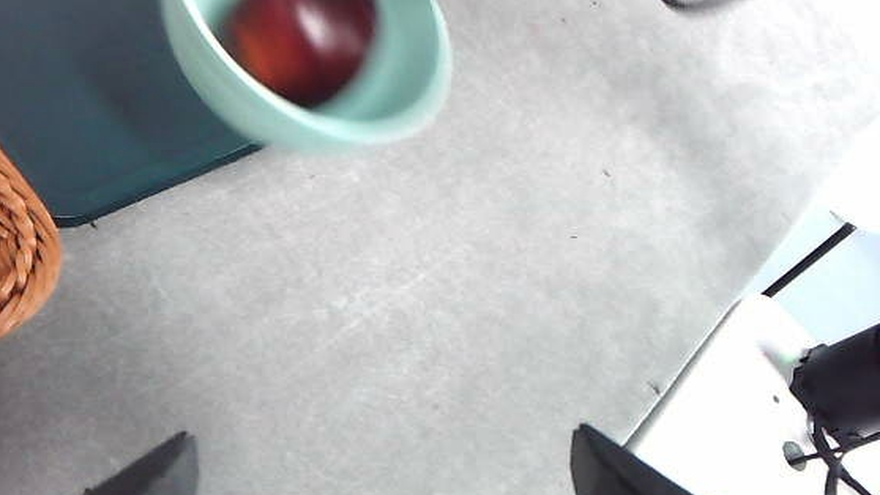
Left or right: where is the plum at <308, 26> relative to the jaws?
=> Left.
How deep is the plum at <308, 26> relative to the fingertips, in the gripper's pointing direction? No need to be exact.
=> Around 24 centimeters.
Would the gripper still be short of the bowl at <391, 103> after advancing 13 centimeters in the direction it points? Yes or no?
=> Yes.
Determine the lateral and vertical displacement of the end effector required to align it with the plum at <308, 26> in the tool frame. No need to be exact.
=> Left by 4 centimeters, up by 6 centimeters.
